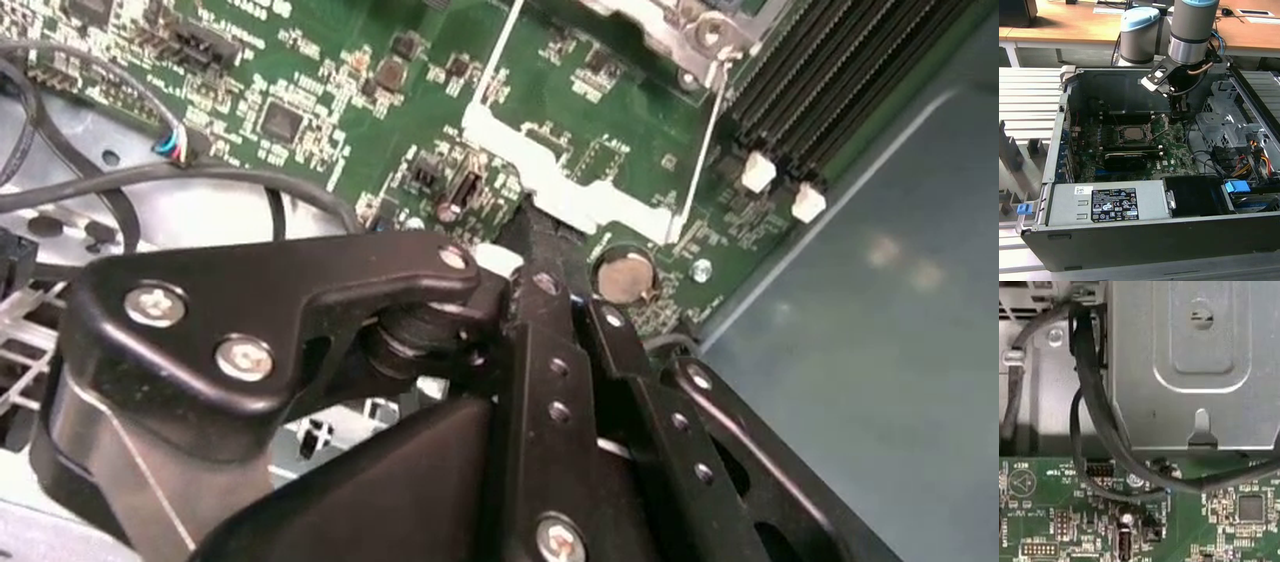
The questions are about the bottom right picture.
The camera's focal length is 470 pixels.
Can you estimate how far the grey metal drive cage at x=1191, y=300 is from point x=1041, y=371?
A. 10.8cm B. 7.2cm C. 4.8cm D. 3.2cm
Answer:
A
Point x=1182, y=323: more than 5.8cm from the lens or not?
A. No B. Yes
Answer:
B
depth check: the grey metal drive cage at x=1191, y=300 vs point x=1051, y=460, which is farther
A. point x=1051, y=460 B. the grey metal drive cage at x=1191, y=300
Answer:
A
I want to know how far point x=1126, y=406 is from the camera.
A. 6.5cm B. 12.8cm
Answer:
B
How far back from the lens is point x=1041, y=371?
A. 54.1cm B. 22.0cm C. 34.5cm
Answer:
B
